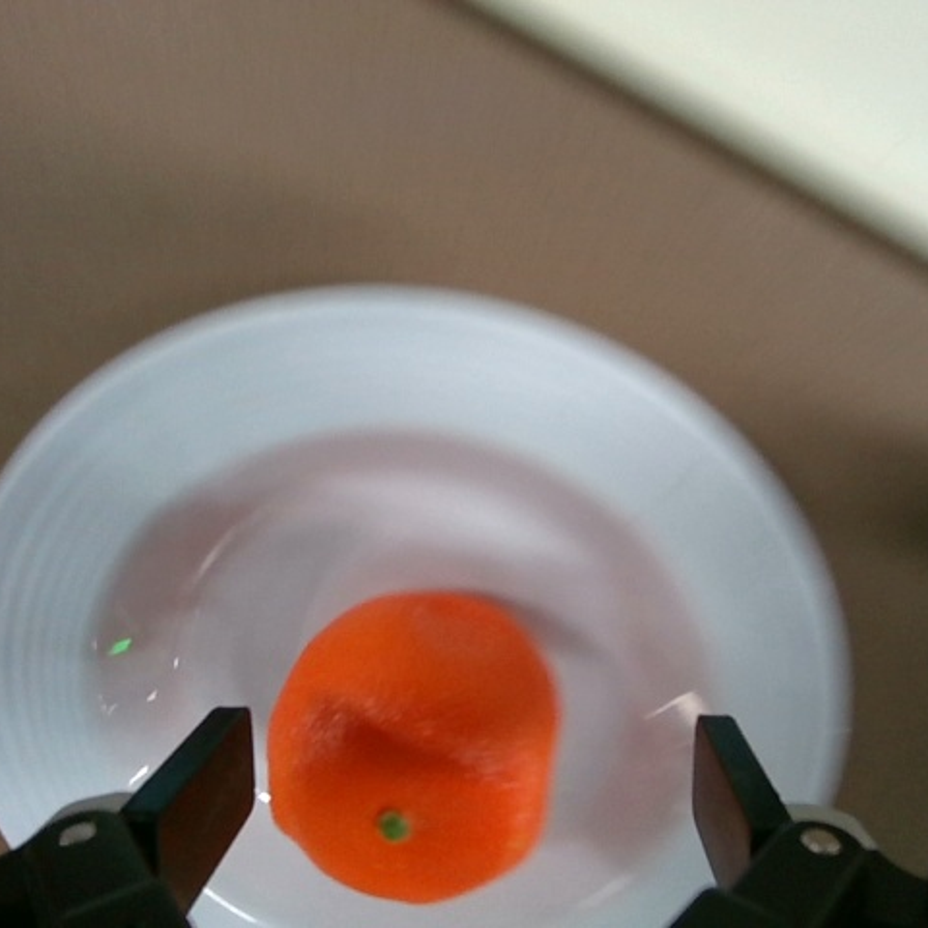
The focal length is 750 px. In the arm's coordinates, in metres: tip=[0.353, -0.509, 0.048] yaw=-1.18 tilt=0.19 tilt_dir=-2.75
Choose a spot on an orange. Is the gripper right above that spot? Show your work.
Orange: at (412, 745)
Where the gripper would land: (475, 755)
Gap right in the picture ≈ -0.013 m
Gap up in the picture ≈ 0.008 m
Picture right, in the arm's axes = (cos(yaw), sin(yaw)) = (cos(-1.18), sin(-1.18)) = (0.381, -0.925)
Picture up, in the arm's axes = (-sin(yaw), cos(yaw)) = (0.925, 0.381)
Move = gap right × picture right + gap up × picture up = -0.013 × (0.381, -0.925) + 0.008 × (0.925, 0.381) = (0.002, 0.015) m
Target = tip + move = (0.353, -0.509) + (0.002, 0.015) = (0.355, -0.494) m
Length of the move = √(0.002² + 0.015²) = 0.015 m
Lined up (within 0.02 m)? 0.015 < 0.02, so yes
